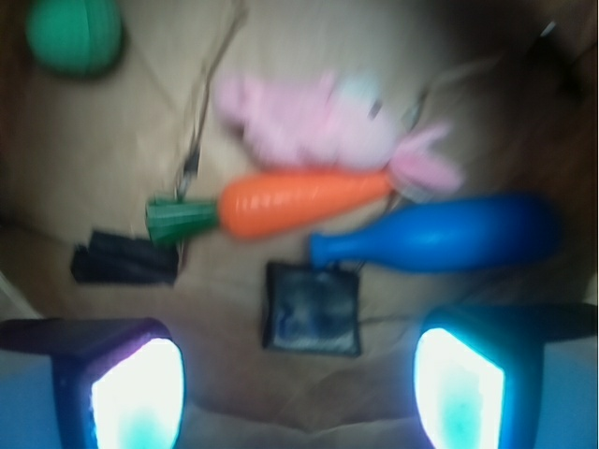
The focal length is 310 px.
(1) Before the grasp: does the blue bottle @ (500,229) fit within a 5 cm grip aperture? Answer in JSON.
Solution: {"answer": true}
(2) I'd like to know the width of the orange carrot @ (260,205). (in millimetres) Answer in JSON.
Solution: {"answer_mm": 23}
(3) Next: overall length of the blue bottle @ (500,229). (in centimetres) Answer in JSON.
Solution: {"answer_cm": 11.1}
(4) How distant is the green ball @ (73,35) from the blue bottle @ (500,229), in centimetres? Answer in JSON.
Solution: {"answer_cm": 19.2}
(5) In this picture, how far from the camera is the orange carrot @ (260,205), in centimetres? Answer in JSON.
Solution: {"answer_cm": 13.5}
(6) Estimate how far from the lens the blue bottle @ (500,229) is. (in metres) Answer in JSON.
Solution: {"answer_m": 0.128}
